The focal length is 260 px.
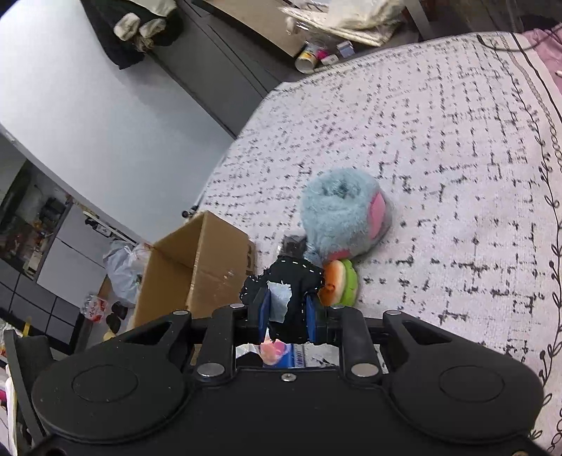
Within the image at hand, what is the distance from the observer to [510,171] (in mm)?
179

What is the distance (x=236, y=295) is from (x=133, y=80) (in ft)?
4.877

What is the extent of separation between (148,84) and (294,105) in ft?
3.942

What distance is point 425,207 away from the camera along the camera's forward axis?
0.227 meters

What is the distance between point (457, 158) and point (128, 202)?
4.607 feet

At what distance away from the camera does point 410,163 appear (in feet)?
0.883

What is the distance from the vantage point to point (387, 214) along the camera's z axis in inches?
9.73

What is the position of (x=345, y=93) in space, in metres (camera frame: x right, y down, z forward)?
(0.107, -0.263, 0.443)

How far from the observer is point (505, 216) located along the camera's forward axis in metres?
0.169

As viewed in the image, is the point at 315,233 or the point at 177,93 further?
the point at 177,93

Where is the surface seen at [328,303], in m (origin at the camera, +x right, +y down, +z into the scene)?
(0.032, 0.059, 0.209)

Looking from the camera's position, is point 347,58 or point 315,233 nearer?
point 315,233

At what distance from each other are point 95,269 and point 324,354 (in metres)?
2.517

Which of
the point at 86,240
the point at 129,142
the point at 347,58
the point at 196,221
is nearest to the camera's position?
the point at 196,221

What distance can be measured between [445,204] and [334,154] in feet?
0.626

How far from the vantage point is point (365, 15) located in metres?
0.524

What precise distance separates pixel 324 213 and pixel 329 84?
1.346 feet

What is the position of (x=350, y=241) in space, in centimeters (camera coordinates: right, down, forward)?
(5.3, 0.8, 22.2)

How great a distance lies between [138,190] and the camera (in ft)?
4.052

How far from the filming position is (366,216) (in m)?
0.215

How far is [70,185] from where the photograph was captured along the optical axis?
937mm

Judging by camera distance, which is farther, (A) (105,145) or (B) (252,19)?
(A) (105,145)

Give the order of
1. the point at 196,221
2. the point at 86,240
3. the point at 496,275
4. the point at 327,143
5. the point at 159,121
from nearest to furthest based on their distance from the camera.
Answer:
the point at 496,275 < the point at 196,221 < the point at 327,143 < the point at 159,121 < the point at 86,240
